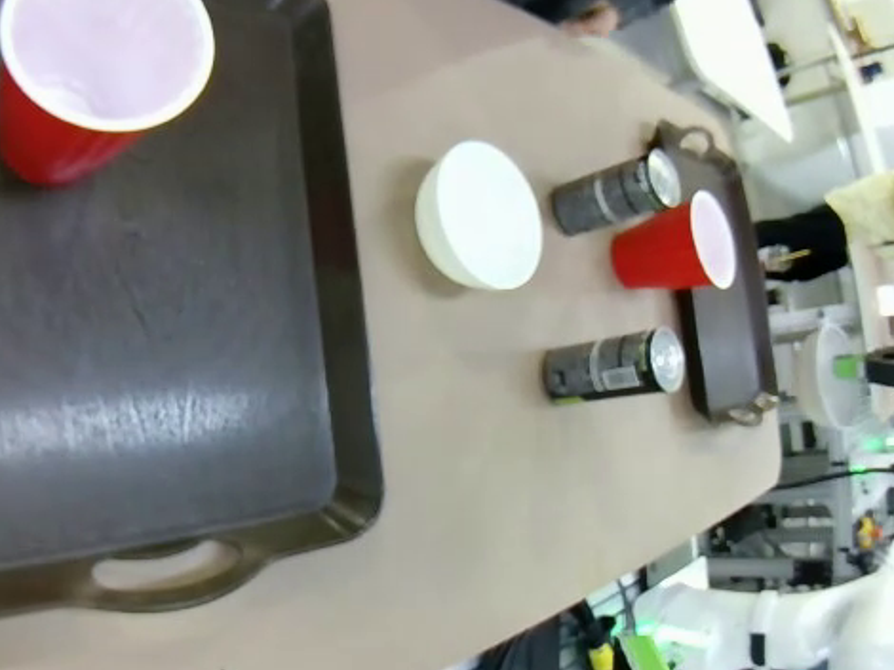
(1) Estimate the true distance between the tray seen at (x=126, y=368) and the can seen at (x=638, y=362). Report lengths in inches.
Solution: About 13.9 inches, straight-line.
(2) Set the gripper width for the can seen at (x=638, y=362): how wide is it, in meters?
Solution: The can seen at (x=638, y=362): about 0.045 meters.
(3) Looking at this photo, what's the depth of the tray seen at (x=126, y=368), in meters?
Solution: I'd say 0.368 meters.
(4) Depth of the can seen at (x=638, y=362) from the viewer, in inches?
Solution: Roughly 19.2 inches from the viewpoint.
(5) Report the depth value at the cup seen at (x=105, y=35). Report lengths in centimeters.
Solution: 29.0 centimeters from the camera.
